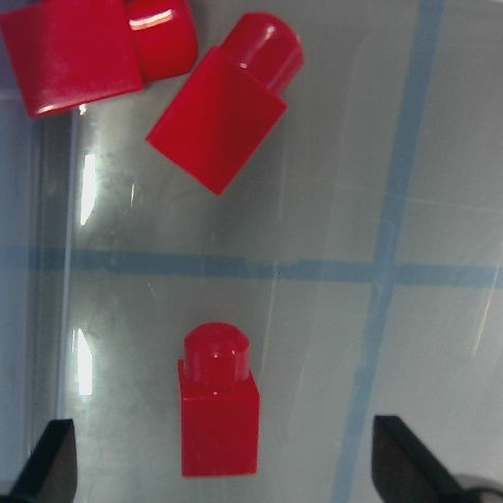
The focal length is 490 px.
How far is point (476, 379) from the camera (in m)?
0.24
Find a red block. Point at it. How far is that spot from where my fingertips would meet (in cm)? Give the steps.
Where the fingertips would meet: pixel (220, 427), depth ≈ 16.0 cm
Red block: pixel (218, 388), depth ≈ 18.9 cm
Ahead = object depth - fingertip depth = 18.9 - 16.0 = 2.9 cm
Right of the fingertips ≈ 0.1 cm
Down from the fingertips ≈ -0.5 cm
Total distance = sqrt(ahead^2 + right^2 + down^2) = sqrt(2.9^2 + 0.1^2 + (-0.5)^2) = 2.9 cm
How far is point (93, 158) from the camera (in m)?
0.19
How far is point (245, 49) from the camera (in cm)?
15.5
